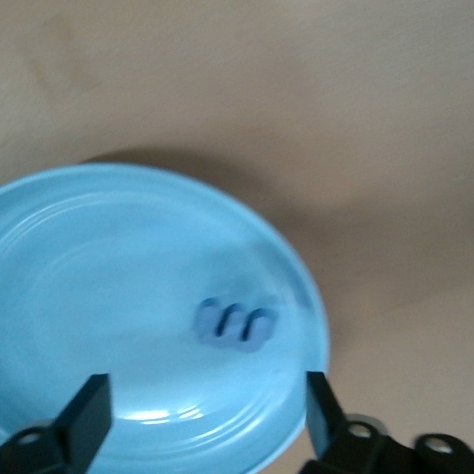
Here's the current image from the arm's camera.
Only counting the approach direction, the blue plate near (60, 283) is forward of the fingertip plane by three centimetres.
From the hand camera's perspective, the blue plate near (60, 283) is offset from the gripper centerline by four centimetres up.
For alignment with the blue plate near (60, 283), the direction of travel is left.
